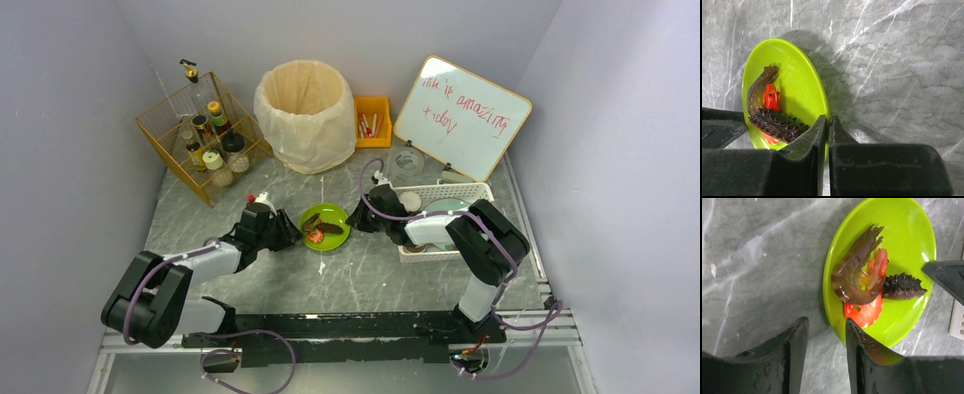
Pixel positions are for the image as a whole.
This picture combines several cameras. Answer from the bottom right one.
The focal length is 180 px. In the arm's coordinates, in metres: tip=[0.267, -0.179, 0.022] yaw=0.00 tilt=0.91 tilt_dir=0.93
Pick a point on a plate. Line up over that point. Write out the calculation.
Plate: at (905, 233)
Spot straight below the gripper: (826, 319)
Error right in the image ≈ 0.096 m
Error up in the image ≈ 0.076 m
Image right, in the arm's axes = (cos(yaw), sin(yaw)) = (cos(0.00), sin(0.00)) = (1.000, 0.000)
Image up, in the arm's axes = (-sin(yaw), cos(yaw)) = (0.000, 1.000)
Move = error right * image right + error up * image up = 0.096 * (1.000, 0.000) + 0.076 * (0.000, 1.000) = (0.096, 0.076) m
New position = tip + move = (0.267, -0.179) + (0.096, 0.076) = (0.363, -0.103) m
Length of the move = sqrt(0.096^2 + 0.076^2) = 0.122 m
Already lined up (within 0.02 m)? 0.122 >= 0.02, so no
